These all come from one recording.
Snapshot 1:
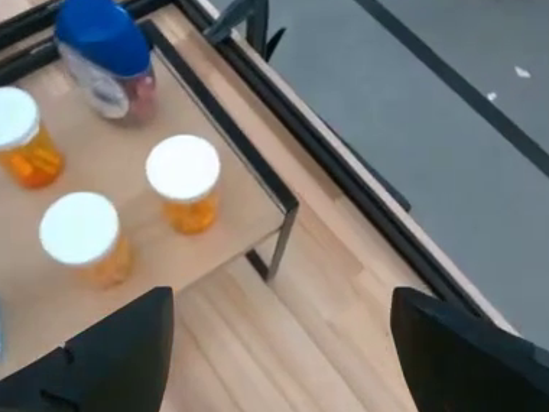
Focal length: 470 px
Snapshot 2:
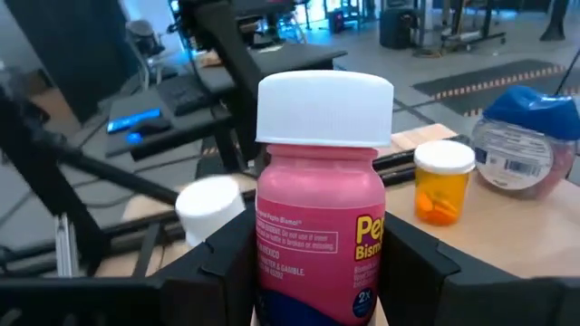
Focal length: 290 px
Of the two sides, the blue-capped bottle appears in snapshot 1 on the left.
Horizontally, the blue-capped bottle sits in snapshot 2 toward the right.
